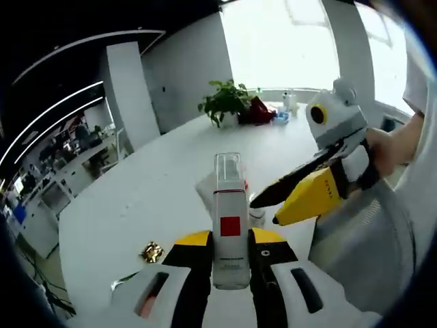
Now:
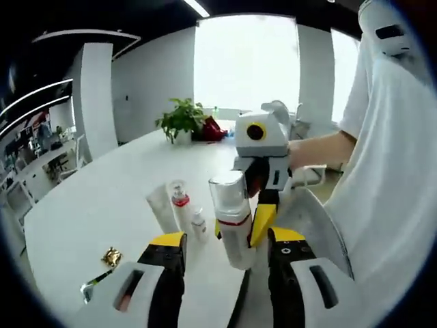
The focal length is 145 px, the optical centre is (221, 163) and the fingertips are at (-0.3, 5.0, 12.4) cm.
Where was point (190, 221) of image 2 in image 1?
[248, 213]
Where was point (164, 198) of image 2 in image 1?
[213, 187]
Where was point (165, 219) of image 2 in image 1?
[213, 210]
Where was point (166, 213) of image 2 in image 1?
[214, 204]
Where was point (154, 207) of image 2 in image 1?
[204, 196]
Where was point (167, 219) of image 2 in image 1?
[214, 211]
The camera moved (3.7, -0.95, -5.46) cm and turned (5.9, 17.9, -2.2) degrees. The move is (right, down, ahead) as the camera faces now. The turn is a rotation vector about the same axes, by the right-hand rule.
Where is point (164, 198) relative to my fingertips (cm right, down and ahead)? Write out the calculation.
Match in image 1: (213, 187)
Lens distortion: small
With the camera's turn undone = (213, 187) rotated by (-5.9, -17.9, 2.2) degrees = (163, 204)
Shift in y = 204 - 198 = 6 px, too small to triangulate
Depth: about 28.5 cm
Right of the camera: about -12.2 cm
Down from the camera: about 7.4 cm
From the fingertips = (right, down, depth) - fingertips = (-12.2, 7.4, 28.5) - (-0.3, 5.0, 12.4) = (-11.9, 2.4, 16.1) cm
Between the fingers? no
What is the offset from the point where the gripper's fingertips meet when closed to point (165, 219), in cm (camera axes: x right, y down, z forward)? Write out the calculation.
Match in image 1: (213, 210)
Lens distortion: too large to triangulate
Depth: about 28.9 cm
Right of the camera: about -12.5 cm
Down from the camera: about 12.3 cm
From the fingertips = (right, down, depth) - fingertips = (-12.5, 12.3, 28.9) - (-0.3, 5.0, 12.4) = (-12.2, 7.3, 16.5) cm
Between the fingers? no
